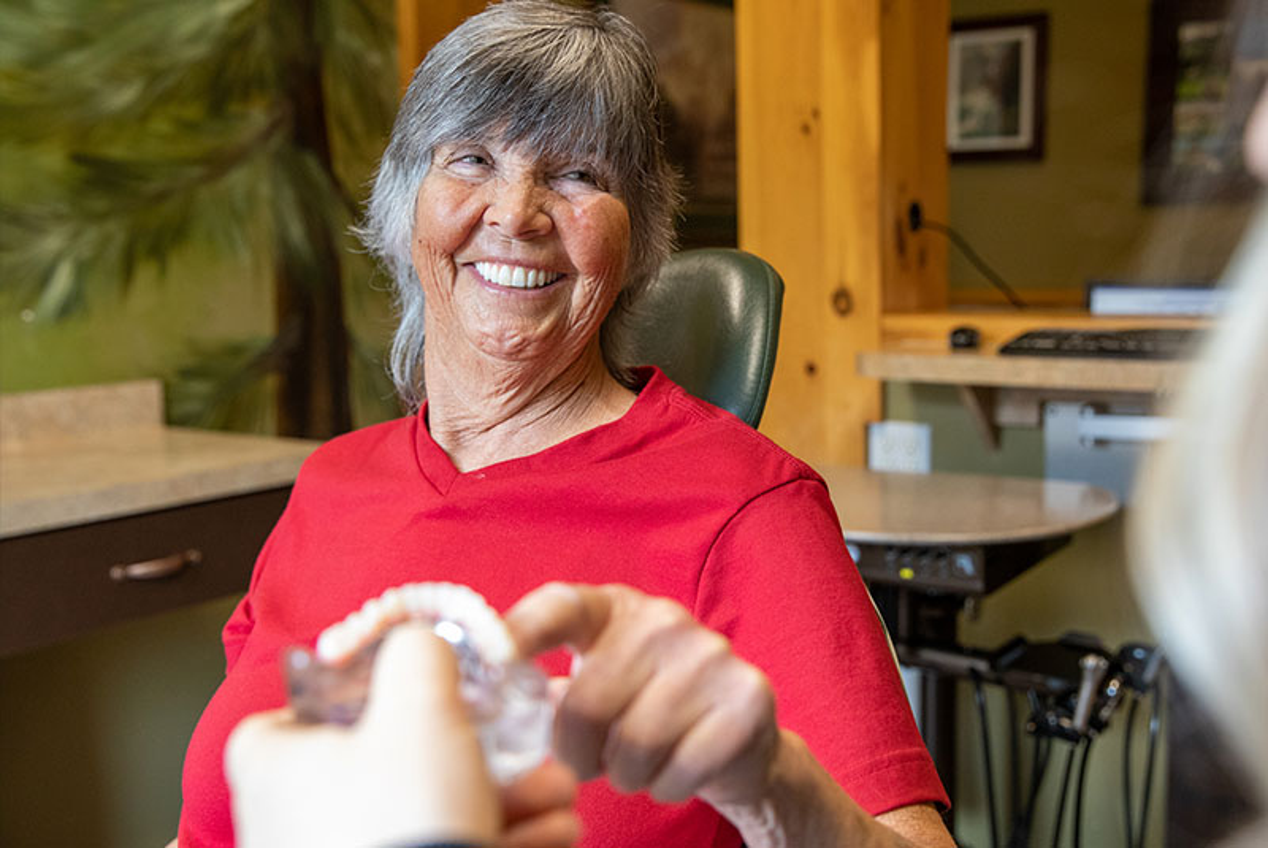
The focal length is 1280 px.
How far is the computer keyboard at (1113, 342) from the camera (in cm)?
203.9
